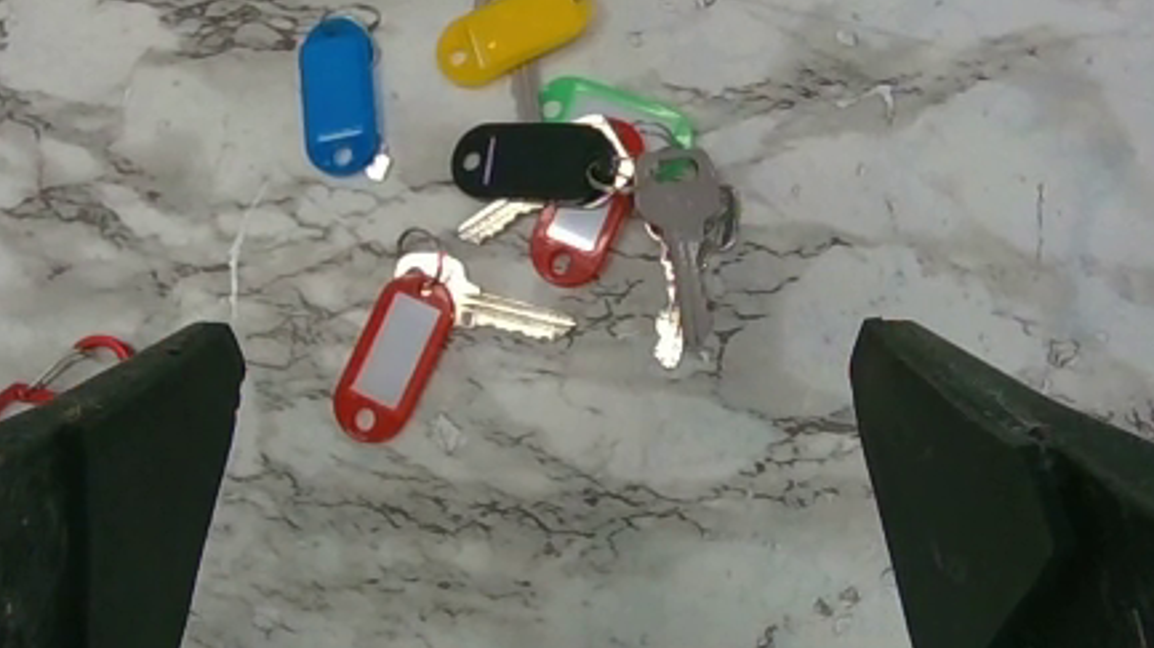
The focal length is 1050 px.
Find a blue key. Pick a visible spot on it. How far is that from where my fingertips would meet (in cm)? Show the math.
Where the fingertips would meet: pixel (543, 342), depth ~ 14.9 cm
Blue key: pixel (334, 60), depth ~ 31.1 cm
Ahead = object depth - fingertip depth = 31.1 - 14.9 = 16.2 cm
Right of the fingertips ~ -6.9 cm
Down from the fingertips ~ -6.3 cm
Distance = sqrt(ahead**2 + right**2 + down**2) = sqrt(16.2**2 + (-6.9)**2 + (-6.3)**2) = 18.7 cm
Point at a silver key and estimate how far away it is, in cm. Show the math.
Pixel: (475, 308)
Opposite edges: (398, 261), (550, 340)
Size in pixels = sqrt((550 - 398)**2 + (340 - 261)**2) = 171 px
Actual size ~ 4.9 cm
Distance = focal length * actual size / size in pixels = 1050 * 4.9 / 171 = 30.1 cm
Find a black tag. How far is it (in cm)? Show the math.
Pixel: (507, 161)
Opposite edges: (534, 124), (534, 198)
Size in pixels = 198 - 124 = 74 px
Actual size ~ 2.1 cm
Distance = focal length * actual size / size in pixels = 1050 * 2.1 / 74 = 29.8 cm
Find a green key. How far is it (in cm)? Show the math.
Pixel: (566, 100)
Opposite edges: (541, 94), (690, 122)
Size in pixels = sqrt((690 - 541)**2 + (122 - 94)**2) = 152 px
Actual size ~ 4.4 cm
Distance = focal length * actual size / size in pixels = 1050 * 4.4 / 152 = 30.4 cm
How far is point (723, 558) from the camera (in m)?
0.27
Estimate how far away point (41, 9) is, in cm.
33.5
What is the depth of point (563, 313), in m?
0.29
